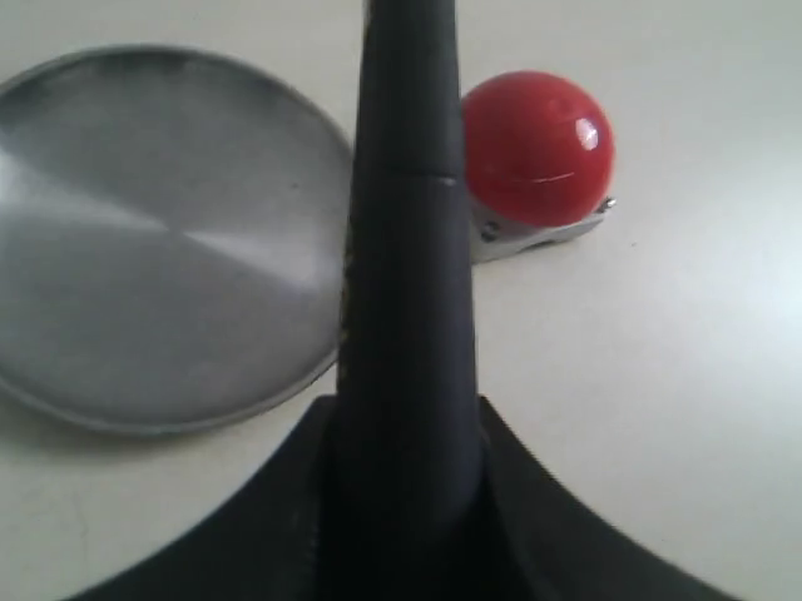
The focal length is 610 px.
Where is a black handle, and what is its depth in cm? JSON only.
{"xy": [409, 251], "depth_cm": 9.7}
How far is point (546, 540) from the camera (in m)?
0.069
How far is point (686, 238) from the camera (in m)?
0.388
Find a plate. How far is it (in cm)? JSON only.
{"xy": [151, 239], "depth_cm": 30.2}
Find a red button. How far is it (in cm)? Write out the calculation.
Position in the image: (535, 143)
Edge pixels: (534, 72), (546, 243)
Size in the image = sqrt((546 - 534)^2 + (243 - 72)^2) = 171 px
Physical size ≈ 9.1 cm
Distance = focal length * physical size / size in the image = 610 * 9.1 / 171 = 32.5 cm
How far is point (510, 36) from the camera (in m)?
0.419
